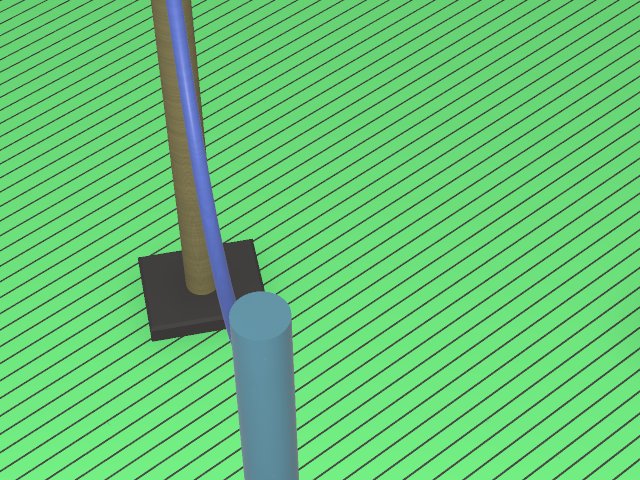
[request] Please tell me whether pixel (162, 33) or pixel (285, 293) is farther from the camera.
[reply] I'd go with pixel (285, 293).
[request] Checking: how far is pixel (198, 378) from pixel (285, 293) (inches)?
[reply] Estimated: 3.5 inches.
[request] Tell me by how much pixel (366, 72) is farther from the camera than pixel (42, 339). Give it in inches.
[reply] Pixel (366, 72) is 6.3 inches farther back.
[request] Distance of pixel (187, 296) from the lens (inches)?
[reply] I'd say 41.6 inches.
